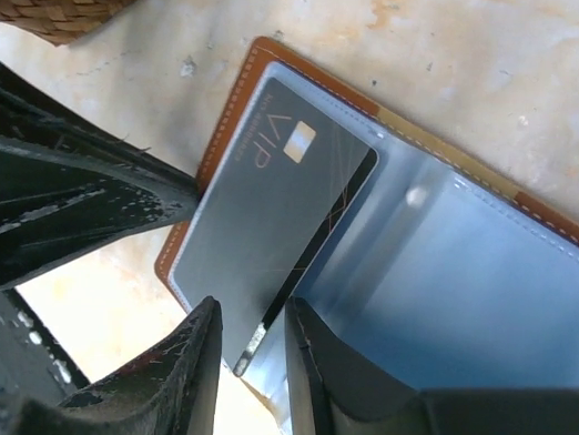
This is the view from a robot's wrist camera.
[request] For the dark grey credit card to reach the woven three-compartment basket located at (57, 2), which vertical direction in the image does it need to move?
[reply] up
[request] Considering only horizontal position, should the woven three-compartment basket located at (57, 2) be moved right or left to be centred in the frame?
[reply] right
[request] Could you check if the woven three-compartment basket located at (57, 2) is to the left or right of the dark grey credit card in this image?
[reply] left
